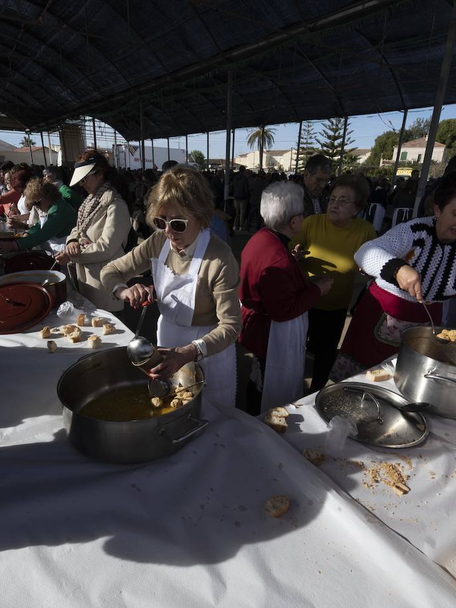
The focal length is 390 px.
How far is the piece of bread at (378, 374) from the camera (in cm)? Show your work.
Endpoints: (366, 376), (391, 372)
Real span ≈ 11.7 cm
Span in the image = √((391 − 366)² + (376 − 372)²) = 25 px
Depth = focal length × real span / span in the image = 390 × 11.7 / 25 = 182.5 cm
